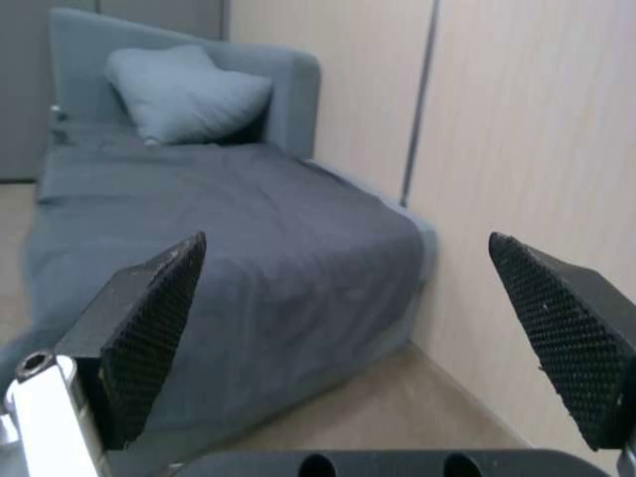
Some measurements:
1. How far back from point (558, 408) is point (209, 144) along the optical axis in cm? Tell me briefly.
Something like 40 cm.
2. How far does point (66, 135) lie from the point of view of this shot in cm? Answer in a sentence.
Point (66, 135) sits about 87 cm away.
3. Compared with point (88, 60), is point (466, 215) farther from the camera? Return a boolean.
false
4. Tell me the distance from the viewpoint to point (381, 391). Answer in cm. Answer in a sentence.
It's about 79 cm away.
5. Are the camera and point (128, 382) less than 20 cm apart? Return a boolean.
true
